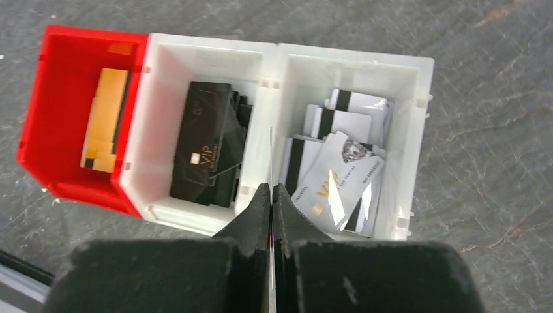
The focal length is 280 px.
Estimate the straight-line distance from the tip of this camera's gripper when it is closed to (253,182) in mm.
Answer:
78

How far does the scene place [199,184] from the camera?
0.988 ft

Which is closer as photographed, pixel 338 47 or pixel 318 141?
pixel 318 141

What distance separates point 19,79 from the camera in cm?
38.3

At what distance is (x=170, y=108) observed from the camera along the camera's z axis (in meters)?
0.290

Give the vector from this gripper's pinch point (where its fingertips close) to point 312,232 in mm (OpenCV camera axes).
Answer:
(13, 6, -66)

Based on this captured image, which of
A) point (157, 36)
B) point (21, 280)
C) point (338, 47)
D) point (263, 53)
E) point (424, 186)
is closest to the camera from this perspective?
point (263, 53)

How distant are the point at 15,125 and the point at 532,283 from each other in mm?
616

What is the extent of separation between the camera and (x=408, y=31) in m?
0.290

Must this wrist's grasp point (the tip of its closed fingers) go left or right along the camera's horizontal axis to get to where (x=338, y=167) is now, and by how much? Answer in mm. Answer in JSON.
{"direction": "right", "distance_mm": 62}

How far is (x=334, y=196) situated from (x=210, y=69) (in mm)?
178

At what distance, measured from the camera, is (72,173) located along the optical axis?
322mm

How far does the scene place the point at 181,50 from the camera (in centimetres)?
25.9

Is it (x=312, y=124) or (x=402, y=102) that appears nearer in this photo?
(x=402, y=102)

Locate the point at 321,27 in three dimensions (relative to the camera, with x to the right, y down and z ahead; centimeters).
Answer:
(5.1, -14.2, 30.8)

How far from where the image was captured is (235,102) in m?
0.302

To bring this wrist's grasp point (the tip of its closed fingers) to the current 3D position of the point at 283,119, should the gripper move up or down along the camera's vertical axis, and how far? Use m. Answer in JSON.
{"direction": "up", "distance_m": 0.050}

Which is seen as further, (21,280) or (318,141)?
(21,280)

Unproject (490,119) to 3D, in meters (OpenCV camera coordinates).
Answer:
(0.208, -0.037, 0.269)

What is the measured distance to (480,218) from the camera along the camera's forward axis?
0.865ft

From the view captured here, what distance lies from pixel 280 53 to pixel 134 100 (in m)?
0.138

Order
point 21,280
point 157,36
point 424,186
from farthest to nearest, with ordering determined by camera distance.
point 21,280 → point 424,186 → point 157,36

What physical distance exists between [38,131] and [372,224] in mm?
344

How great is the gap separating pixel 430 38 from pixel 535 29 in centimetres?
9.2

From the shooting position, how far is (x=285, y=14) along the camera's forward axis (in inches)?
12.47

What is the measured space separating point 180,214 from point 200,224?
2.2 cm

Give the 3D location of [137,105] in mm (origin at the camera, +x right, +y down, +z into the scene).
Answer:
(-124, -47, 253)
